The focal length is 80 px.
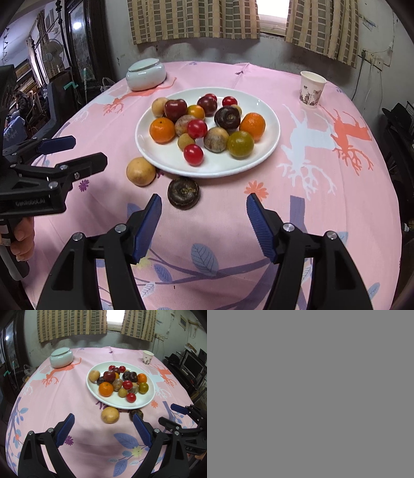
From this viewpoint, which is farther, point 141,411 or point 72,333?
point 72,333

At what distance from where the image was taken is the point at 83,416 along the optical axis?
20.6 centimetres

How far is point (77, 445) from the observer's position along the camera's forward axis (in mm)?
153

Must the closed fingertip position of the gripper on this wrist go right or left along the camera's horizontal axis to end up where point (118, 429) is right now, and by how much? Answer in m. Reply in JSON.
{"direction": "right", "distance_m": 0.039}

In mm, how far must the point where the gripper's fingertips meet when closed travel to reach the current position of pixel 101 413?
71

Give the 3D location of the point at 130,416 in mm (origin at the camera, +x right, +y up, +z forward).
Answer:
(75, -70, 209)

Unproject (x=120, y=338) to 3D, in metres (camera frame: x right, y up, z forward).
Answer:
(0.227, 0.710, 0.866)

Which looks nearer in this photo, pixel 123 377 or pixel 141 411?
pixel 141 411

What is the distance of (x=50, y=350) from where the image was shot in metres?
0.84

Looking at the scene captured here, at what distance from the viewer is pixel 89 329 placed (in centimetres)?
64.5

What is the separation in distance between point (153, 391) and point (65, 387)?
31.7 cm

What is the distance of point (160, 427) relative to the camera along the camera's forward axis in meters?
0.19

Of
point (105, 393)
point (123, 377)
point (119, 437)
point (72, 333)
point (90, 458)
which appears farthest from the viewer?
point (72, 333)

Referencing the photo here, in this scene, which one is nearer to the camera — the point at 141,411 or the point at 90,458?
the point at 90,458

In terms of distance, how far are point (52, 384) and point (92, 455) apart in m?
0.29

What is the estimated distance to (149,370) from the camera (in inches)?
15.34

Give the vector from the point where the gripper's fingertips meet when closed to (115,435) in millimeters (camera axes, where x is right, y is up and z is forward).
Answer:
(30, -74, 47)

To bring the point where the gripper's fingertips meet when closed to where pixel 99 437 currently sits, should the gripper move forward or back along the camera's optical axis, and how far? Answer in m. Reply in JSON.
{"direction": "forward", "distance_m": 0.042}

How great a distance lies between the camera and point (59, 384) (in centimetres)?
28.0

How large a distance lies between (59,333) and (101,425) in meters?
1.10

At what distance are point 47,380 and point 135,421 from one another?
0.37 meters

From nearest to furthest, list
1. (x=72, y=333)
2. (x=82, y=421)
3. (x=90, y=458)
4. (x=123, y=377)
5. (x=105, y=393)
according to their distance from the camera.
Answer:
1. (x=90, y=458)
2. (x=82, y=421)
3. (x=105, y=393)
4. (x=123, y=377)
5. (x=72, y=333)

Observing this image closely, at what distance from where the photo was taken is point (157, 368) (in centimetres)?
41.5

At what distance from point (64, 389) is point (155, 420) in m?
0.33

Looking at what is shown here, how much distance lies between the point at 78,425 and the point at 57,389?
16.5 centimetres

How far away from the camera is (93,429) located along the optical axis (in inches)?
7.33

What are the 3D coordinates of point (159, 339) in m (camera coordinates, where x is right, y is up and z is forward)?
(0.869, 0.827, 0.799)
